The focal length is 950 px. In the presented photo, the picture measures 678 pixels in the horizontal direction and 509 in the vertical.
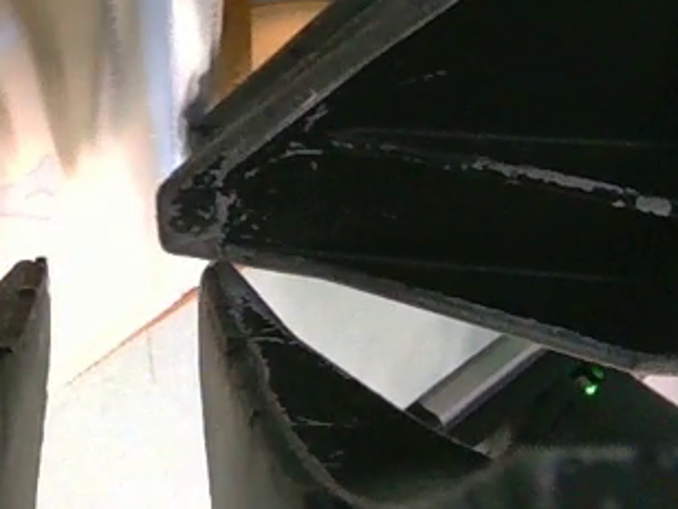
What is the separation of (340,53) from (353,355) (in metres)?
0.165

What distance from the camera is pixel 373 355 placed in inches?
11.71

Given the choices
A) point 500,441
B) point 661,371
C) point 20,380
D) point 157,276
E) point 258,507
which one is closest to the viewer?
point 258,507

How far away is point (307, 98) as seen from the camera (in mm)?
138

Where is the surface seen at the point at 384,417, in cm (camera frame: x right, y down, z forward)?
(0.3, 1.5, 9.1)

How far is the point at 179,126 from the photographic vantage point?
177 mm

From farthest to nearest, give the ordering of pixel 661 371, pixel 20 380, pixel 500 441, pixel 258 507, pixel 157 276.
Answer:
pixel 500 441 → pixel 157 276 → pixel 661 371 → pixel 20 380 → pixel 258 507

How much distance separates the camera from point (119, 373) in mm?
210

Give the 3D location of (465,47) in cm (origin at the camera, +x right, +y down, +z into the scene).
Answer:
(1.7, -2.8, 13.3)

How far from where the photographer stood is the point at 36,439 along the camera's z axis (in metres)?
0.121

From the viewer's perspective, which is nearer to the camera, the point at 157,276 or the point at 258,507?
the point at 258,507

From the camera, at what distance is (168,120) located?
17.4 centimetres

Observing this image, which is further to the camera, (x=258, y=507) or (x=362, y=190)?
(x=362, y=190)

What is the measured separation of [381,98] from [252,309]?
0.038 m

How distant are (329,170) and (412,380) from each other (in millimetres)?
192

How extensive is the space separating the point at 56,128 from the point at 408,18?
6.4 centimetres

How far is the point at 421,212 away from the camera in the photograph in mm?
146

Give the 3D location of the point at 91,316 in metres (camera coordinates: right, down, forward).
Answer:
(-0.051, 0.013, 0.191)

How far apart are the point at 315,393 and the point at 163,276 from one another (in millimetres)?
112

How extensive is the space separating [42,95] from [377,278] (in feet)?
0.201

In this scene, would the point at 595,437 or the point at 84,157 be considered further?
the point at 595,437

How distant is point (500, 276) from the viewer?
0.486 ft

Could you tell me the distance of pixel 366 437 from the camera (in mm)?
84
